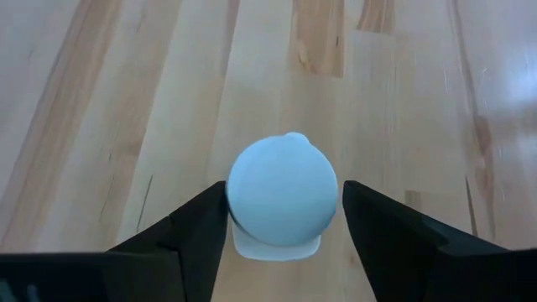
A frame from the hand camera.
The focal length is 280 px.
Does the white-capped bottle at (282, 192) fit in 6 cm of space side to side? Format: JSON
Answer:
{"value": true}
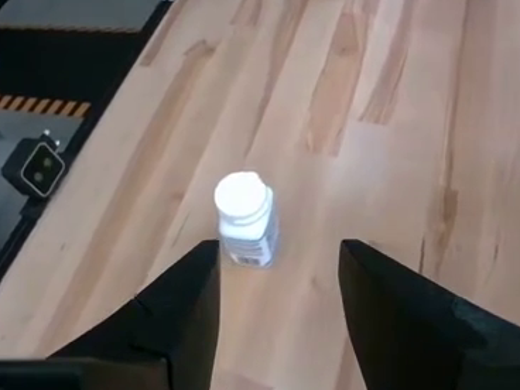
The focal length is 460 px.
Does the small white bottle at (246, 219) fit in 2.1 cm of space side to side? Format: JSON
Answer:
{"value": false}
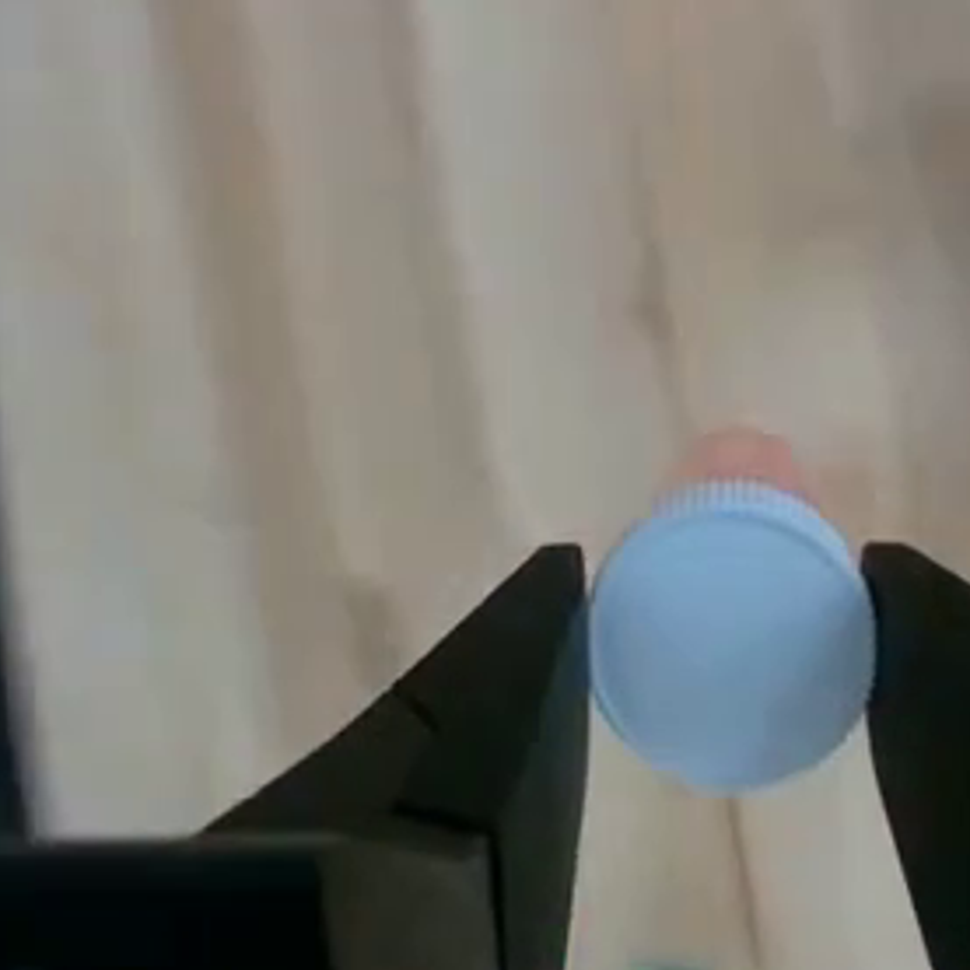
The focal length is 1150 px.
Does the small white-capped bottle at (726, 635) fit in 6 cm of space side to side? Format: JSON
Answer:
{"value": true}
